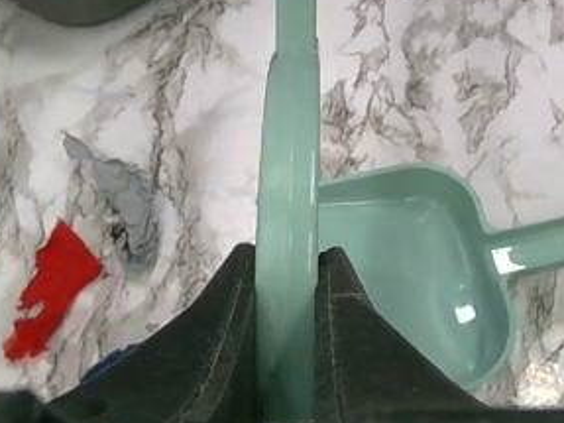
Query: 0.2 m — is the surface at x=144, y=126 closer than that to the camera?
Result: No.
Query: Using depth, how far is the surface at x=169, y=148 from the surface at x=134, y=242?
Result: Around 0.08 m.
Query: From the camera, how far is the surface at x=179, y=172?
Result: Around 0.49 m.
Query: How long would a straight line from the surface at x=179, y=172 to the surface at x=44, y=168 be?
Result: Around 0.09 m.
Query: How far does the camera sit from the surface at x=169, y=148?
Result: Around 0.50 m.
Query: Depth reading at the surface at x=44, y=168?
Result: Around 0.49 m.
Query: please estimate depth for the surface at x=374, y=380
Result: Around 0.09 m.
